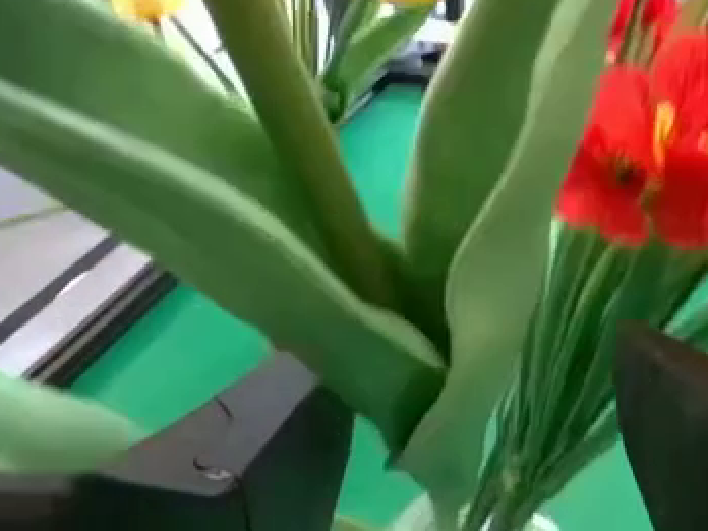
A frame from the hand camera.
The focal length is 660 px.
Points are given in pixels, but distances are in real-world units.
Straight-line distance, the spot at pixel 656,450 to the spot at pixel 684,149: 0.042m.
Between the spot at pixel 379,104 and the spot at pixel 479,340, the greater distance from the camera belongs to the spot at pixel 379,104.
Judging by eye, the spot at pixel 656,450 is 0.085m from the camera.
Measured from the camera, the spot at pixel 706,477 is 0.073m away.
